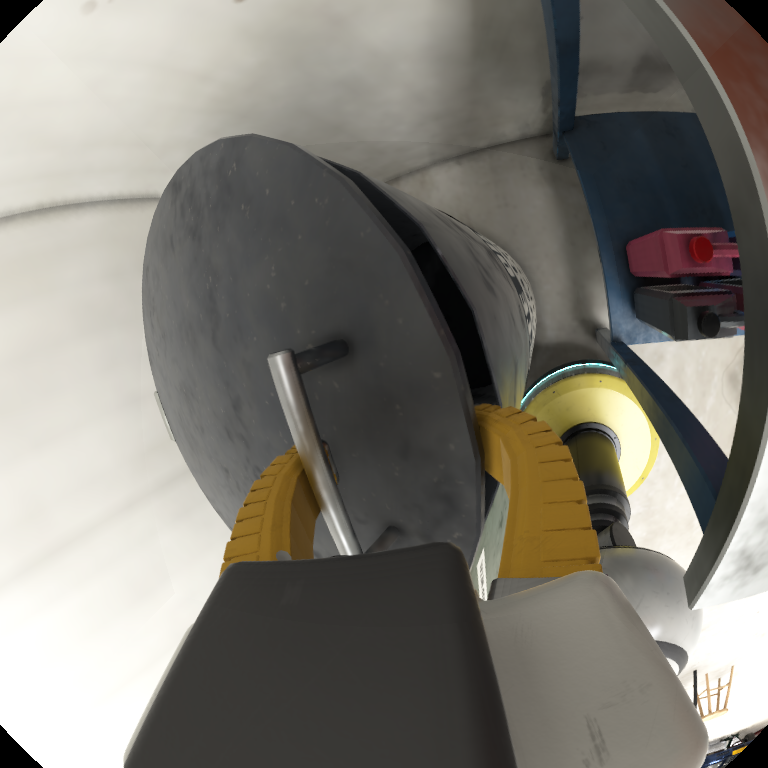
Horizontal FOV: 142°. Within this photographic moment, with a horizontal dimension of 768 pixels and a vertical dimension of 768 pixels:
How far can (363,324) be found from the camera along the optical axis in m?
0.144

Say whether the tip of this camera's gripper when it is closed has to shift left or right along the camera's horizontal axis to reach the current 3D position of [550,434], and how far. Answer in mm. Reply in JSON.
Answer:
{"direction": "right", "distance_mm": 57}

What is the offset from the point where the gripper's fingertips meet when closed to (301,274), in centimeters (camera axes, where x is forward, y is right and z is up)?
(-0.9, -5.1, 9.4)

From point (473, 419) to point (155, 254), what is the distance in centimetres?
40.2

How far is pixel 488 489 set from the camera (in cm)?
31.8

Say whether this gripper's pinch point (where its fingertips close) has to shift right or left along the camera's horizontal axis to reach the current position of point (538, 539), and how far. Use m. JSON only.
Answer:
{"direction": "right", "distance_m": 0.030}

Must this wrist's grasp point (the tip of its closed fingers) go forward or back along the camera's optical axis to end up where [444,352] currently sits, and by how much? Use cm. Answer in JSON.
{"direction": "back", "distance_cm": 4.0}

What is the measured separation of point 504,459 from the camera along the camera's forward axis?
115 millimetres

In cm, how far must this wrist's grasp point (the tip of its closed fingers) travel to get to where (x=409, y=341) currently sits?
6.3

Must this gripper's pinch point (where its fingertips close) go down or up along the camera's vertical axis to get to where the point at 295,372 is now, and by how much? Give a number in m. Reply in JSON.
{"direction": "up", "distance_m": 0.040}

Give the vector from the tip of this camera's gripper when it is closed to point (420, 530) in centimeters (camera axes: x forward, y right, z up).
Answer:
(0.5, 1.6, -5.3)

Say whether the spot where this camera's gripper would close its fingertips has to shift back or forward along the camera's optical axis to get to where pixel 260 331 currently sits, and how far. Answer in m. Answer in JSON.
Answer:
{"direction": "forward", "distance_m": 0.029}

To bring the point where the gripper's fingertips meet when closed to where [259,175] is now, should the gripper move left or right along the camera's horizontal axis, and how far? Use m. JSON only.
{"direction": "left", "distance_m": 0.083}

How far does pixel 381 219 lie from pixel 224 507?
0.472 meters

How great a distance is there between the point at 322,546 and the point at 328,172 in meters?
0.287

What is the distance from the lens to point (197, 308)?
0.807 feet

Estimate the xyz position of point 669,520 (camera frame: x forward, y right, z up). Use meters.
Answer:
(0.807, 1.192, -0.570)

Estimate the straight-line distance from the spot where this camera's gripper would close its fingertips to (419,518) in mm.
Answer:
46

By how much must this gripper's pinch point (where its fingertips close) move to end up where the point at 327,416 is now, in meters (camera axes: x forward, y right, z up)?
(0.017, -0.040, 0.015)

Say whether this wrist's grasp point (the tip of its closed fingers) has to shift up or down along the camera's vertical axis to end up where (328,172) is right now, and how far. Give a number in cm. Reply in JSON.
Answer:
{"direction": "up", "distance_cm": 13.8}
